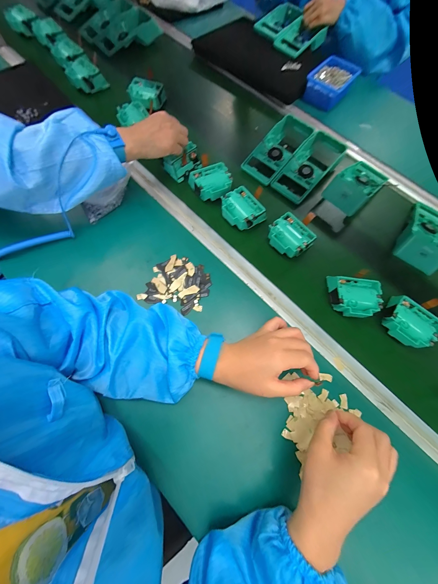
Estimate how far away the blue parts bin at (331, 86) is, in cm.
64.2
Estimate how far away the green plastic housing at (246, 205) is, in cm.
46.2
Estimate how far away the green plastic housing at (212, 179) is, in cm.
48.3
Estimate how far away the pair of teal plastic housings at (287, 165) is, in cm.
53.5
